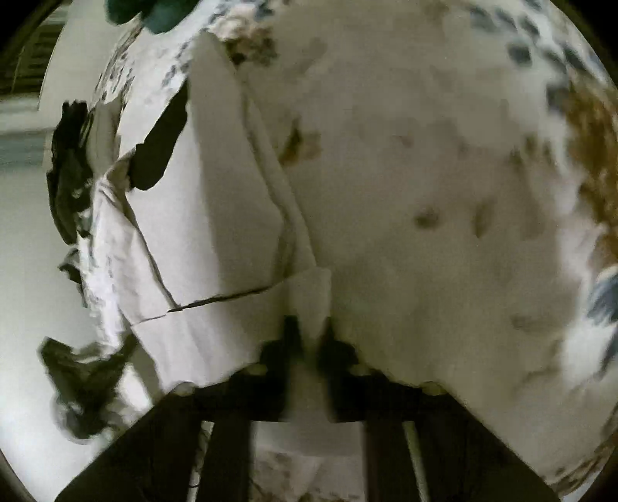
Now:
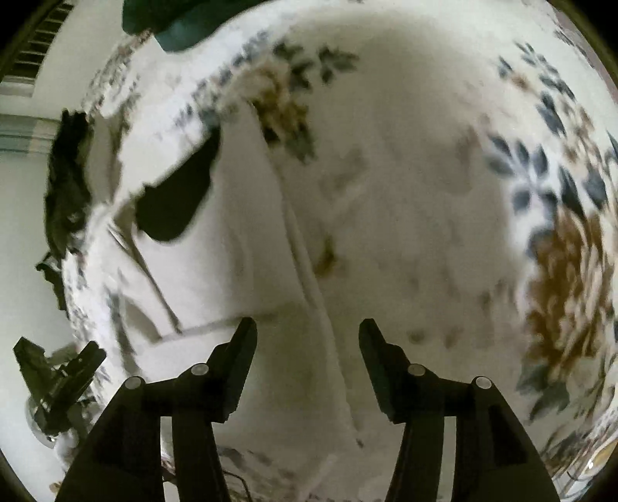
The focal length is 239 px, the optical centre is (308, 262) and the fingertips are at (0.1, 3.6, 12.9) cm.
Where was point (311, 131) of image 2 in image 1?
[274, 40]
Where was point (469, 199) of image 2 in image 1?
[451, 52]
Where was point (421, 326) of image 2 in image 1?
[429, 203]
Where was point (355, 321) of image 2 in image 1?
[335, 206]
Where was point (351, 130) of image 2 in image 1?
[311, 27]
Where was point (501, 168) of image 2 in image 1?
[483, 25]
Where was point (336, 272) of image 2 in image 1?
[306, 154]
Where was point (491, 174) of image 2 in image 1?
[474, 29]
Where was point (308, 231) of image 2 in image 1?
[273, 118]
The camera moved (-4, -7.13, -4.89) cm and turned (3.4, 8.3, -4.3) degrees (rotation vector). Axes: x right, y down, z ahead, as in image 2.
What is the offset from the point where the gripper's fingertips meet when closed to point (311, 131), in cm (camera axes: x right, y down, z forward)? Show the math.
Match in image 1: (274, 40)
Lens distortion: too large to triangulate
Depth ≈ 19.9 cm
Right of the camera ≈ 0.2 cm
Down from the camera ≈ -12.2 cm
Offset = (right, down, depth) - fingertips = (0.2, -12.2, 19.9) - (0.1, 3.6, 12.9) = (0.1, -15.8, 7.0) cm
Between the fingers? no
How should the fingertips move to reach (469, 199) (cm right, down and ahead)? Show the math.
Match in image 1: (451, 52)
Lens distortion: too large to triangulate
Depth ≈ 15.3 cm
Right of the camera ≈ 12.8 cm
Down from the camera ≈ -4.9 cm
Offset = (right, down, depth) - fingertips = (12.8, -4.9, 15.3) - (0.1, 3.6, 12.9) = (12.7, -8.5, 2.4) cm
Between the fingers? no
